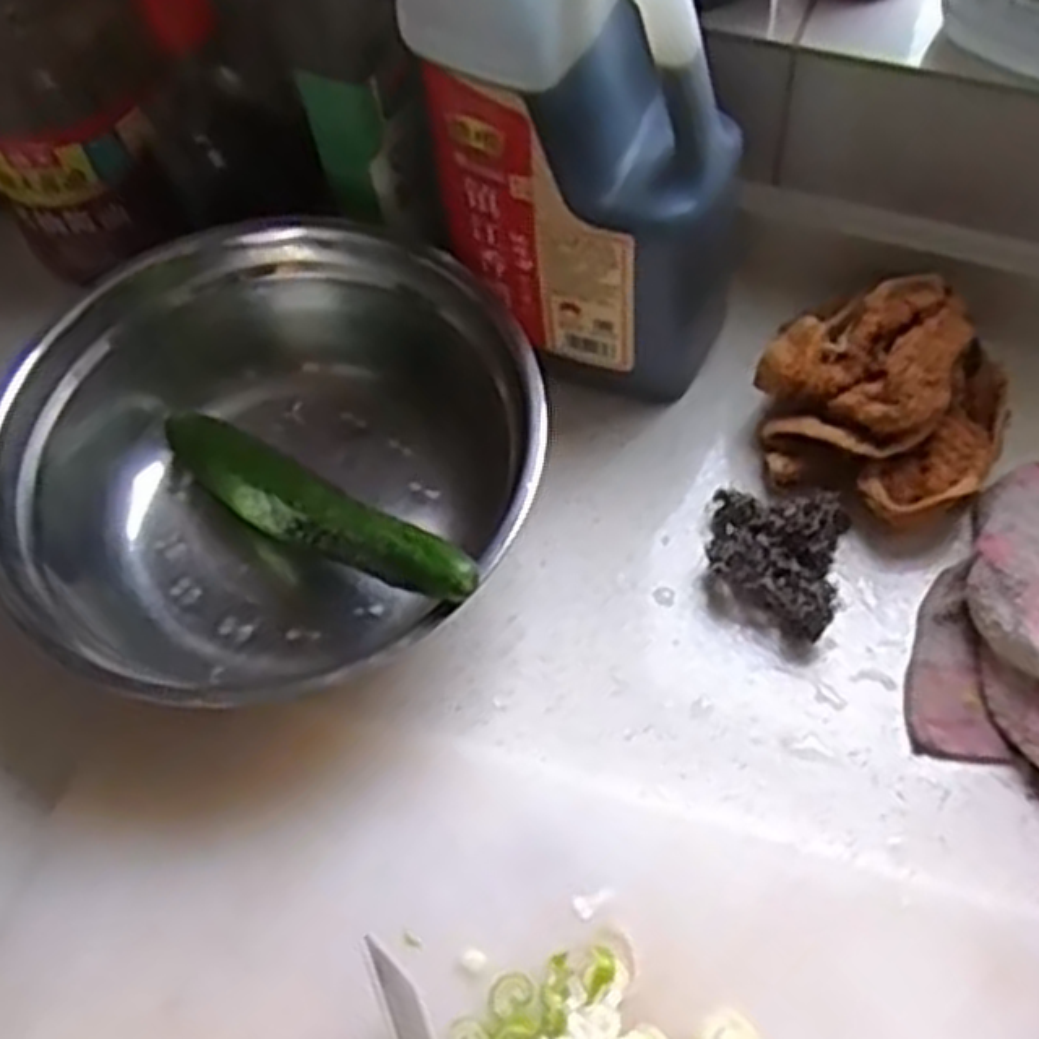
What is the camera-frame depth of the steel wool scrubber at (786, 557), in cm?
56.9
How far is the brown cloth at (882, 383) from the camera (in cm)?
58.8
